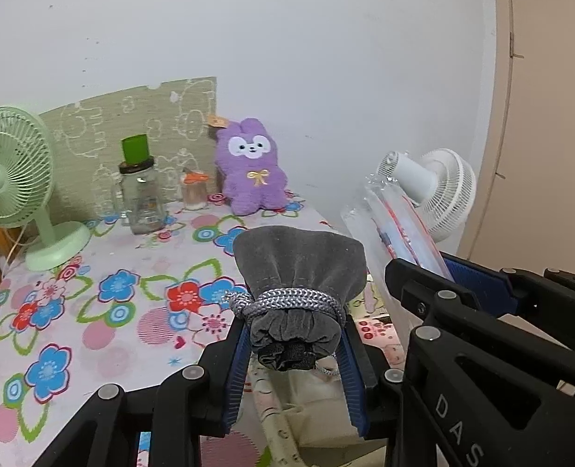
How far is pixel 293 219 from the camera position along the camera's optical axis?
562 millimetres

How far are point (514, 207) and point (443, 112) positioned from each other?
0.47m

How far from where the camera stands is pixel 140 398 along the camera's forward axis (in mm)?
66

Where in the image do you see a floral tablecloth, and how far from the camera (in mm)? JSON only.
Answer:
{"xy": [102, 293], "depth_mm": 367}

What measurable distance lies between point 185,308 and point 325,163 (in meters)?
0.56

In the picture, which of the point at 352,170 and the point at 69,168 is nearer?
the point at 69,168

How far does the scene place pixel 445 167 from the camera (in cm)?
68.4

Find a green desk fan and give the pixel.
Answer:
(4, 181)

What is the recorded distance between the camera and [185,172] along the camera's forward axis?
0.62 metres

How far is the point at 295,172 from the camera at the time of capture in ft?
2.46

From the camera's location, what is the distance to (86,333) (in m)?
0.30

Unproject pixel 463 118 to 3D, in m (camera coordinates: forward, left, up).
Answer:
(0.885, -0.669, 0.451)

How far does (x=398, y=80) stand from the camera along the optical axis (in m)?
0.72

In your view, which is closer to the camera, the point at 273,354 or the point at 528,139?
the point at 273,354

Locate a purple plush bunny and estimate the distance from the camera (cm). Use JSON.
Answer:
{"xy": [249, 172], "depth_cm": 56.2}

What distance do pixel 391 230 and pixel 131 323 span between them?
1.096 feet

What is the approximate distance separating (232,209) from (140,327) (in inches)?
12.57

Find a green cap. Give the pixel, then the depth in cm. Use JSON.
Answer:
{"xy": [136, 150], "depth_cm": 45.0}

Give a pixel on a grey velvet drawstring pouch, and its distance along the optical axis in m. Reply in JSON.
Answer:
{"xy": [300, 274], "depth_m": 0.102}

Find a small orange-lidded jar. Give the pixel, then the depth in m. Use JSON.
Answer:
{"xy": [195, 190], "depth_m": 0.581}

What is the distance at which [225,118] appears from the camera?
61.2 cm

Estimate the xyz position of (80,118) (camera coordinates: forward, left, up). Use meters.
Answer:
(0.469, 0.450, 0.256)
